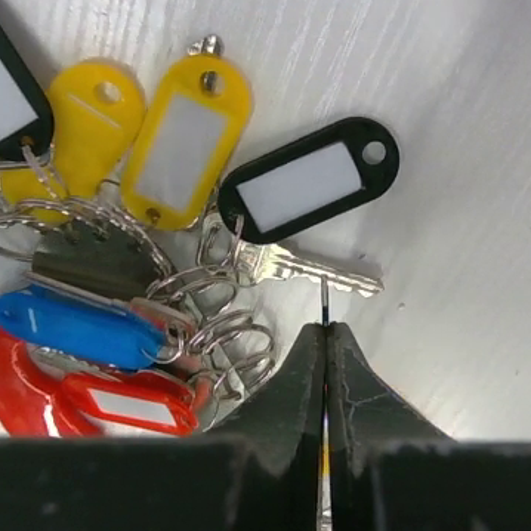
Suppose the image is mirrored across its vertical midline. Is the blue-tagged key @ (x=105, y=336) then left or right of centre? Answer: right
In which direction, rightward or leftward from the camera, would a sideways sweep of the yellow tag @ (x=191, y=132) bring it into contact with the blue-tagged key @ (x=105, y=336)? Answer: leftward
